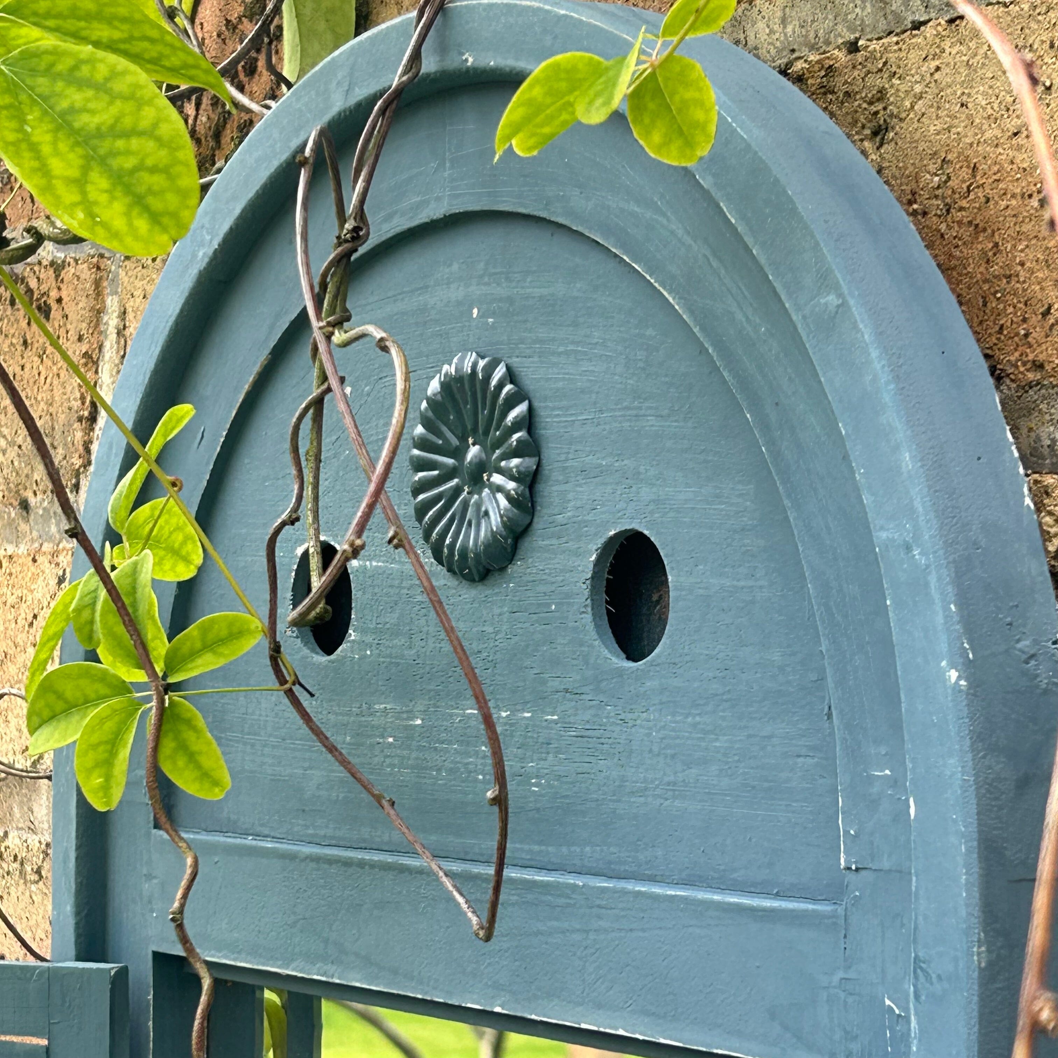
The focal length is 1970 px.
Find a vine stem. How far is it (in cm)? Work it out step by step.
Pixel: (380, 470)
Opposite edges: (424, 0), (481, 939)
Apparent size = √((481 - 424)² + (939 - 0)²) = 941 px
True size ≈ 35.0 cm
Depth = focal length · true size / apparent size = 1970 · 35.0 / 941 = 73.3 cm
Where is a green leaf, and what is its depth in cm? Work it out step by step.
Pixel: (141, 616)
Opposite edges: (127, 678), (138, 555)
Apparent size = √((138 - 127)² + (678 - 555)²) = 123 px
True size ≈ 4.8 cm
Depth = focal length · true size / apparent size = 1970 · 4.8 / 123 = 76.9 cm
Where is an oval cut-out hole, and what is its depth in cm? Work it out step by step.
Pixel: (630, 594)
Opposite edges: (628, 530), (633, 660)
Apparent size = √((633 - 628)² + (660 - 530)²) = 130 px
True size ≈ 5.1 cm
Depth = focal length · true size / apparent size = 1970 · 5.1 / 130 = 77.3 cm
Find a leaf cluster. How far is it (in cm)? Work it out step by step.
Pixel: (118, 668)
Opposite edges: (111, 807), (171, 407)
Apparent size = √((171 - 111)² + (807 - 407)²) = 404 px
True size ≈ 15.6 cm
Depth = focal length · true size / apparent size = 1970 · 15.6 / 404 = 76.1 cm
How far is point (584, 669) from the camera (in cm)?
75.1
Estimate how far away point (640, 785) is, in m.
0.73
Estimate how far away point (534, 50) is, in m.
0.74
